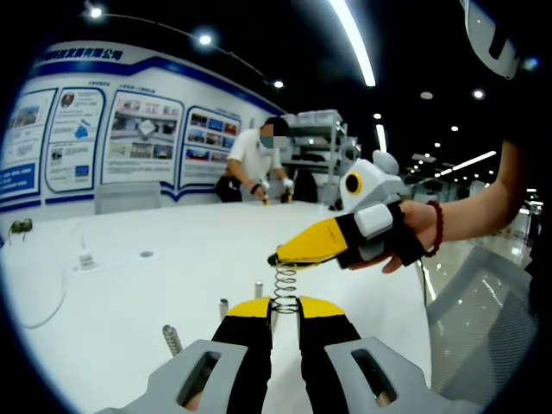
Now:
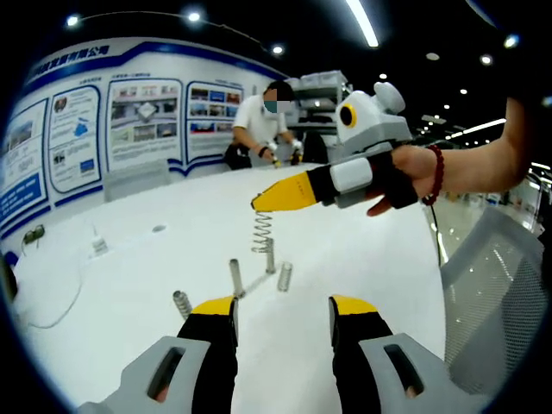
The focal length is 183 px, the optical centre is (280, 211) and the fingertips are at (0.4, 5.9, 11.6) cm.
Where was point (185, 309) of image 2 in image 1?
[173, 343]
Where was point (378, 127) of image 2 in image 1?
[382, 185]
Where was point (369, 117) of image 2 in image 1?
[373, 180]
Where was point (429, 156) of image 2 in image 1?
[430, 212]
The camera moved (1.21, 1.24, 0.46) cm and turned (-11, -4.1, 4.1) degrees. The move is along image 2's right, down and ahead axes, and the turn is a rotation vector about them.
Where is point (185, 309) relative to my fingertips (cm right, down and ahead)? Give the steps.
Match in image 1: (173, 343)
Lens distortion: too large to triangulate
Estimated depth ≈ 14.9 cm
Right of the camera ≈ -9.7 cm
Down from the camera ≈ 10.0 cm
From the fingertips = (right, down, depth) - fingertips = (-9.7, 10.0, 14.9) - (0.4, 5.9, 11.6) = (-10.1, 4.1, 3.3) cm
Would closing now pinch that exact spot? no
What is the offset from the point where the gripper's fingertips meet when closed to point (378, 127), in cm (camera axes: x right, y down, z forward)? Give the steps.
Match in image 1: (382, 185)
Lens distortion: too large to triangulate
Estimated depth ≈ 13.9 cm
Right of the camera ≈ 9.1 cm
Down from the camera ≈ -7.8 cm
From the fingertips = (right, down, depth) - fingertips = (9.1, -7.8, 13.9) - (0.4, 5.9, 11.6) = (8.7, -13.7, 2.3) cm
Would closing now pinch that exact spot? no
